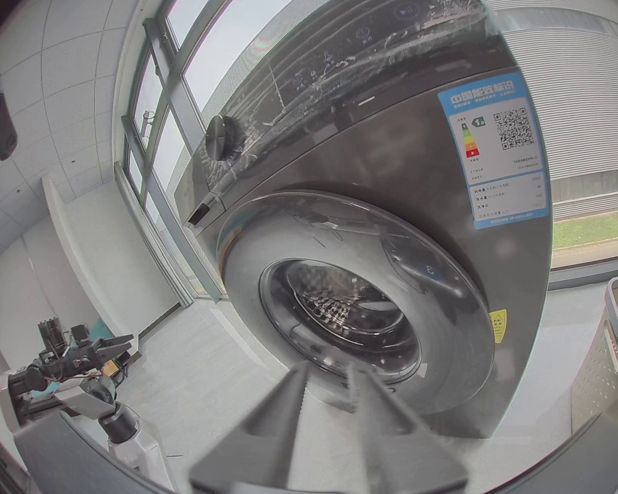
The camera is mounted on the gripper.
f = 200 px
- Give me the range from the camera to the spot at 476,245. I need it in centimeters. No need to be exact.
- roughly 13 centimeters
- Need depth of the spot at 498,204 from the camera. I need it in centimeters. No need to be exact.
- roughly 11 centimeters
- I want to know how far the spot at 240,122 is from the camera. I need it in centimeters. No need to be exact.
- roughly 20 centimeters
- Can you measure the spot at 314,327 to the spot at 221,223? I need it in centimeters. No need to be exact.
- roughly 30 centimeters
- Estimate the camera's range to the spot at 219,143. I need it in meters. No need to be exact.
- roughly 0.23 meters
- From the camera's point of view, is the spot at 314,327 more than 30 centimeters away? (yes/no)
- yes
